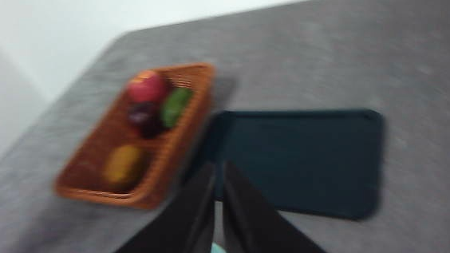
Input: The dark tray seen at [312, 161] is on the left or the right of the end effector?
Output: right
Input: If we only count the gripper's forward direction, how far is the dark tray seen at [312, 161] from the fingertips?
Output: 29.7 centimetres
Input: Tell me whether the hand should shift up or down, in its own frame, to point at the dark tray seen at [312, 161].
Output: down
